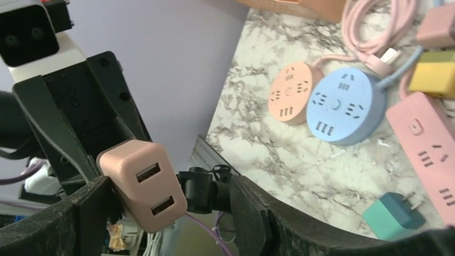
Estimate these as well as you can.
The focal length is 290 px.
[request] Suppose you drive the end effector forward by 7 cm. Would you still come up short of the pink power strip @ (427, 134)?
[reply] yep
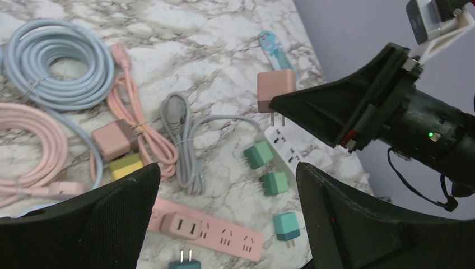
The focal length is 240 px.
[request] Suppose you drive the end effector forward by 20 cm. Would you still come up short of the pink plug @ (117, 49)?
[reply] yep
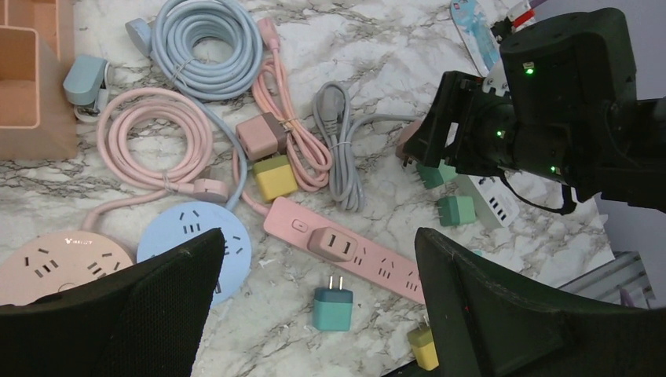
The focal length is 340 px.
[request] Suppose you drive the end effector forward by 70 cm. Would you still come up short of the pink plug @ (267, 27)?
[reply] nope
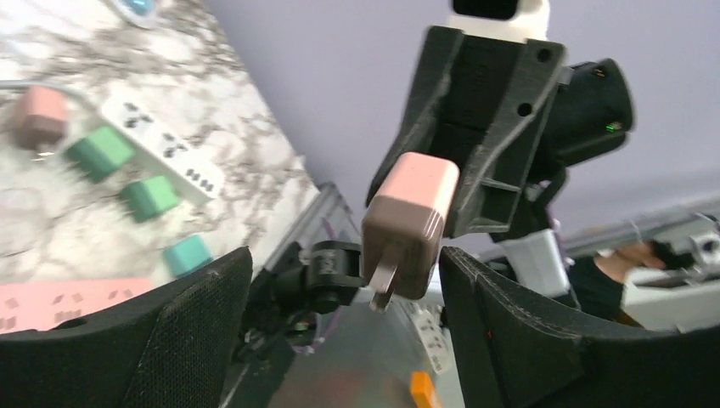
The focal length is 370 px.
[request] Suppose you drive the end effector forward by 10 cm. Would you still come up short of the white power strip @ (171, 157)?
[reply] yep
